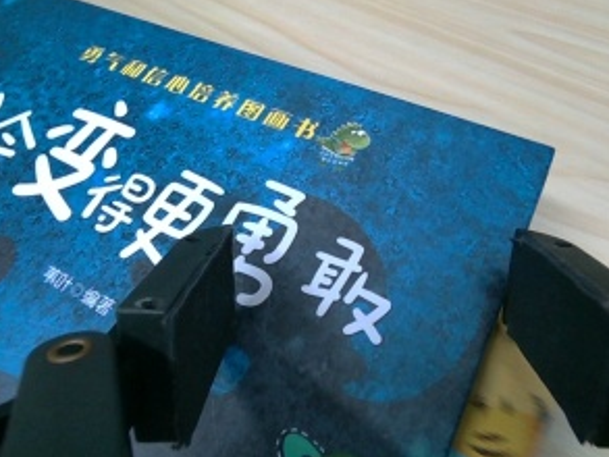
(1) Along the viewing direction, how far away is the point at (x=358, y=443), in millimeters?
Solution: 81mm.
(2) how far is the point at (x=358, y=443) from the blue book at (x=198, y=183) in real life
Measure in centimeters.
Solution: 7.2cm.
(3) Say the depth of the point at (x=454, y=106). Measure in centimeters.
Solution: 17.6cm.
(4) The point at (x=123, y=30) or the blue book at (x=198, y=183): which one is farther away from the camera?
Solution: The point at (x=123, y=30).
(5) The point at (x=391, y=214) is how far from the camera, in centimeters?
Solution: 10.6cm.
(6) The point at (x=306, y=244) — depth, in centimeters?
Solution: 10.3cm.
